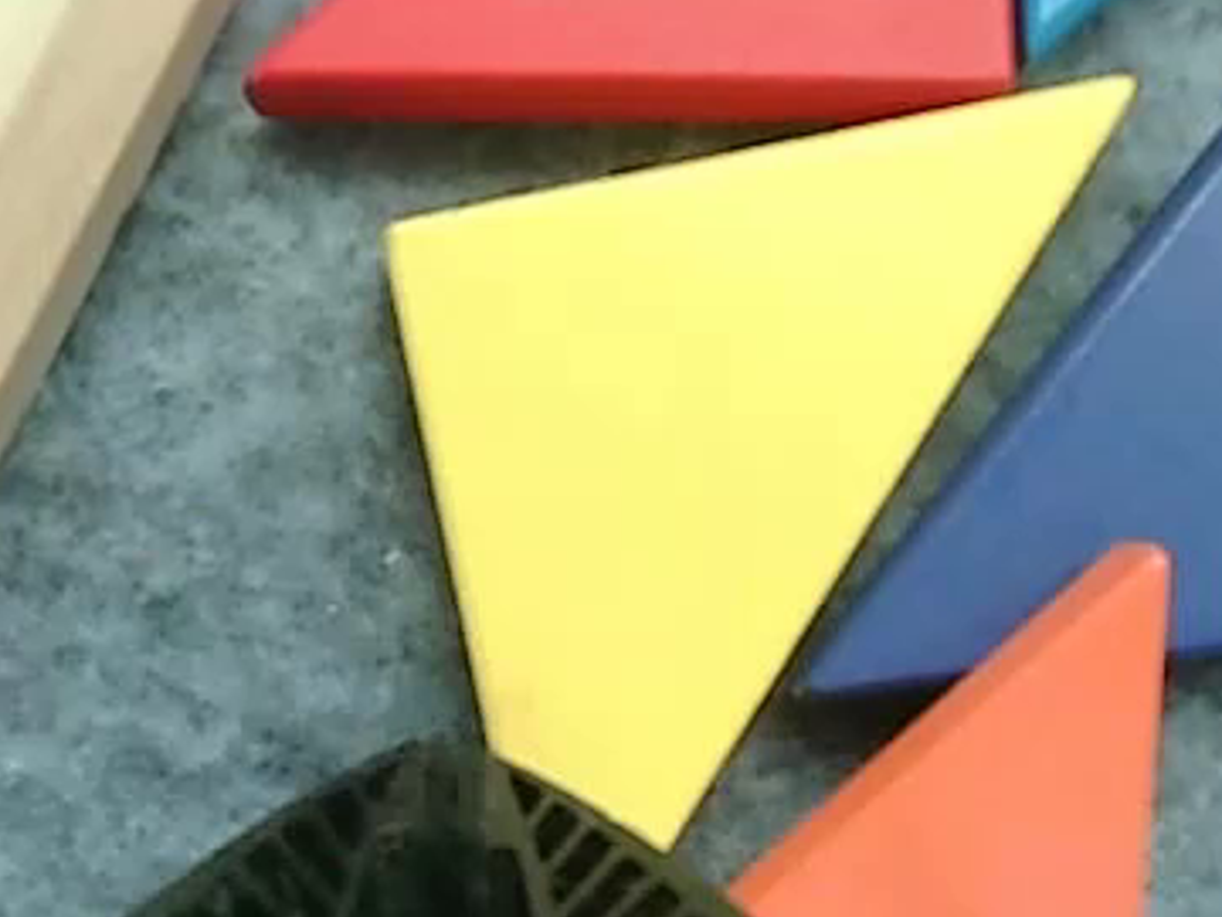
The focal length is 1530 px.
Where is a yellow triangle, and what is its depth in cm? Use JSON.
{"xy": [683, 375], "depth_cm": 13.1}
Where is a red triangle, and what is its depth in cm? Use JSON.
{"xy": [962, 888], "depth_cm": 12.1}
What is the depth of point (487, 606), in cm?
12.9
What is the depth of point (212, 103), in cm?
14.1
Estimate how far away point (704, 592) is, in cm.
12.9
